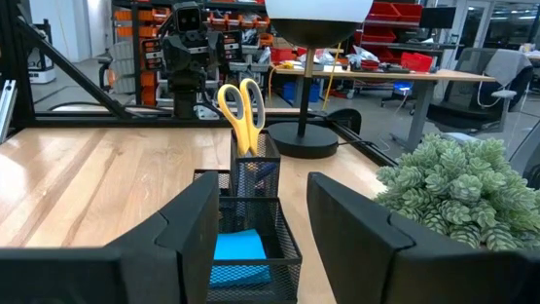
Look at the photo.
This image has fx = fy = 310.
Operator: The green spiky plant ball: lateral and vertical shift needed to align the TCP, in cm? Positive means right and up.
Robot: +17.9, -8.2
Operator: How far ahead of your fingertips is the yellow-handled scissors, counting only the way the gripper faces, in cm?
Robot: 27.4
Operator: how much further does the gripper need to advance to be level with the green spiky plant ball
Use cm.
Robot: 13.0
